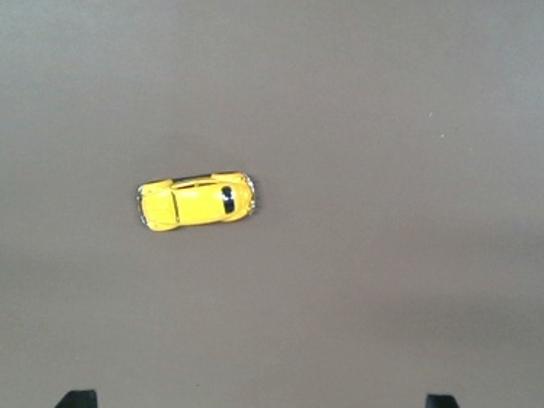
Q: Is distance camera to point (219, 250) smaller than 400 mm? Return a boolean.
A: False
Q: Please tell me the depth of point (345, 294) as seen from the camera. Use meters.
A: 0.568
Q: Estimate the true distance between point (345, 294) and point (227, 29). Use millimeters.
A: 283
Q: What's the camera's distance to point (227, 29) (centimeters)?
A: 52.8
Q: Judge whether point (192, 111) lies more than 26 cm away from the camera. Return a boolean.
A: True
